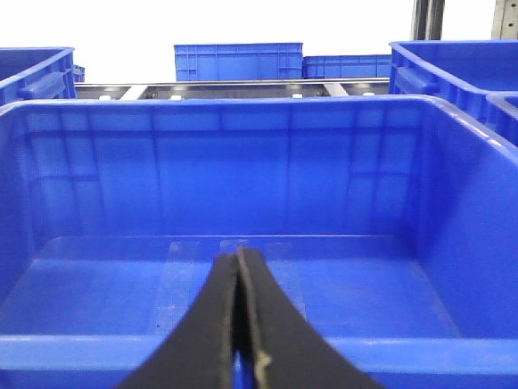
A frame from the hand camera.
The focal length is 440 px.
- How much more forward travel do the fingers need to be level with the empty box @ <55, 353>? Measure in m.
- roughly 0.034 m
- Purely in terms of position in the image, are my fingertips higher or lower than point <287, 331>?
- higher
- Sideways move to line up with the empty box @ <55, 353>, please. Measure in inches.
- left by 2.7 in
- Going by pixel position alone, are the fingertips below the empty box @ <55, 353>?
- no
